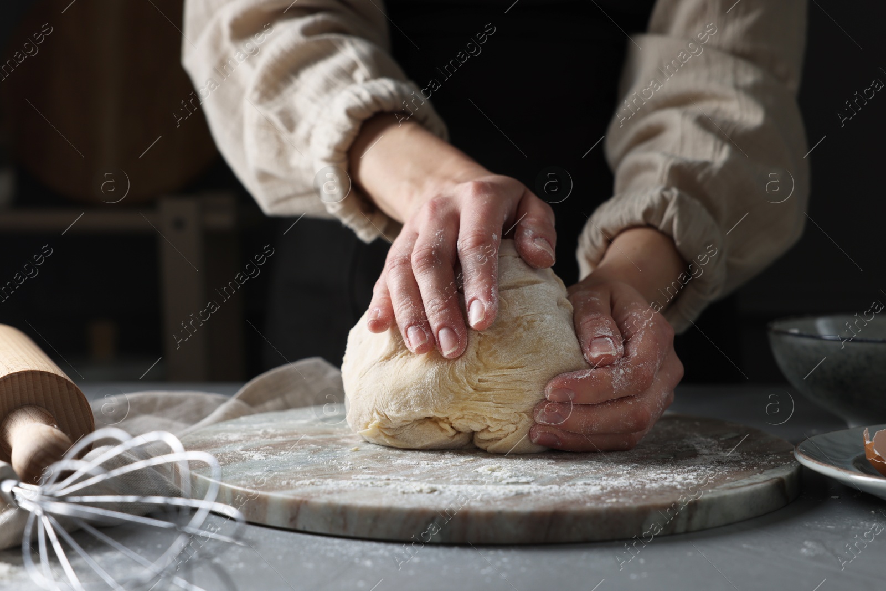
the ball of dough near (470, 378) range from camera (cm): 85.8
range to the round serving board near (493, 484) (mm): 762
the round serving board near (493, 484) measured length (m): 0.402
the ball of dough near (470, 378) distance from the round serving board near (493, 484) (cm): 11.5
